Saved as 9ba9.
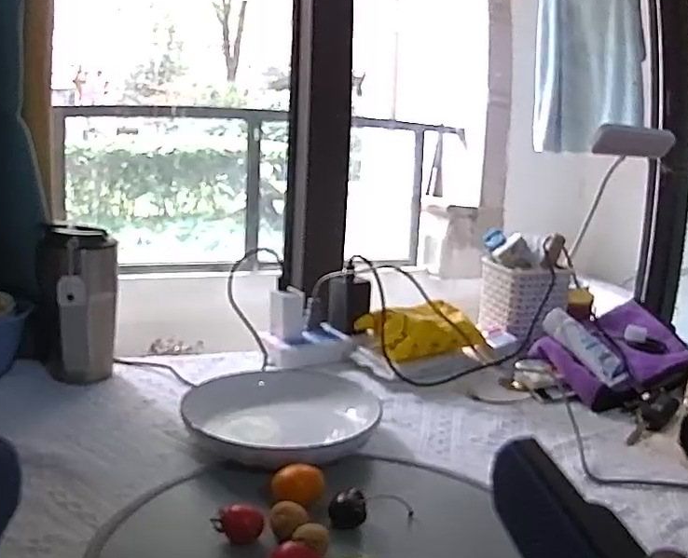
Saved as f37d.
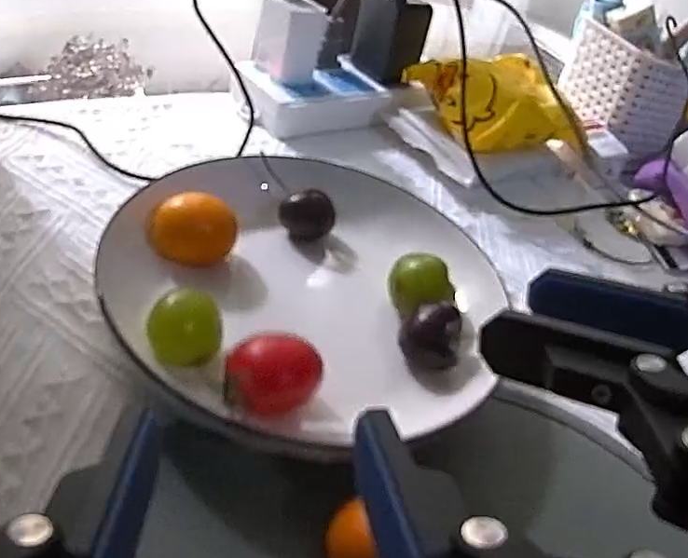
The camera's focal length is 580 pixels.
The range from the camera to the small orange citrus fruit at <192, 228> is 0.239 meters.
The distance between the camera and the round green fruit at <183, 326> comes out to 0.197 meters.
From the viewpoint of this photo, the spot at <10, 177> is 0.272 meters away.
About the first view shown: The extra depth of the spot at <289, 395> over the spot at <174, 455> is 0.117 meters.
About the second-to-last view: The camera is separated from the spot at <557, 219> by 2.572 meters.
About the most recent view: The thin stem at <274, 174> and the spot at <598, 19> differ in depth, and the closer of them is the thin stem at <274, 174>.
